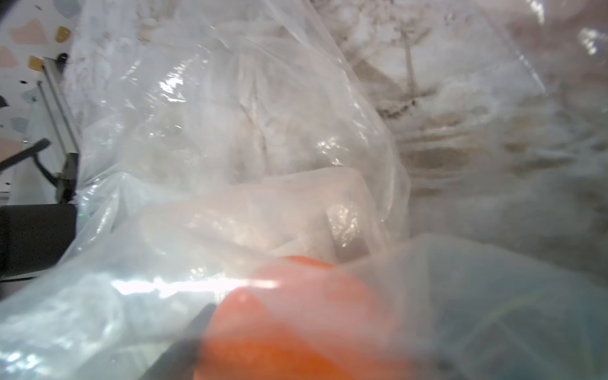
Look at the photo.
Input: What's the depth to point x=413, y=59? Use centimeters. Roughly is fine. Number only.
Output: 11
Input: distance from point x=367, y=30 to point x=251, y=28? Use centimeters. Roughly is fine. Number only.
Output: 8
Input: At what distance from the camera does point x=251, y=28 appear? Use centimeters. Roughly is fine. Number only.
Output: 16
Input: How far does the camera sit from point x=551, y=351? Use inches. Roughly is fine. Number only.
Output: 3
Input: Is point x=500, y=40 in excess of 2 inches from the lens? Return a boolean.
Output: True
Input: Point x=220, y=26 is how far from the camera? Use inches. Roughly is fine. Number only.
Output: 7
